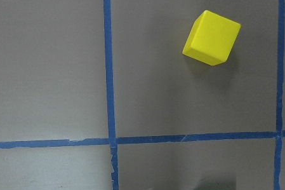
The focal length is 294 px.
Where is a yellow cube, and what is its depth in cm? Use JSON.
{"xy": [211, 37], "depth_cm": 36.3}
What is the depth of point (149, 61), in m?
0.42
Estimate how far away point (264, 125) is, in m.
0.43
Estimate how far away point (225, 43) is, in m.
0.36
